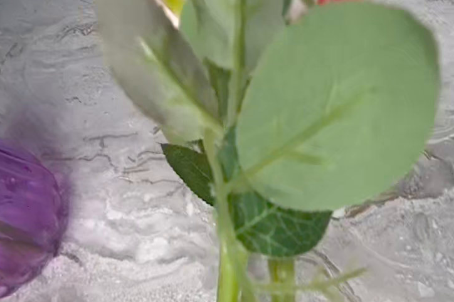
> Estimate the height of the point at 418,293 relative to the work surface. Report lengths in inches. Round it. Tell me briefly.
The point at 418,293 is 0 inches above the work surface.
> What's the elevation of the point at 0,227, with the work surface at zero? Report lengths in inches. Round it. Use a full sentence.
Relative to the work surface, the height of the point at 0,227 is 2 inches.
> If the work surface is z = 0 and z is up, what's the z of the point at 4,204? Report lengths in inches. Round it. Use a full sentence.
Relative to the work surface, the height of the point at 4,204 is 2 inches.
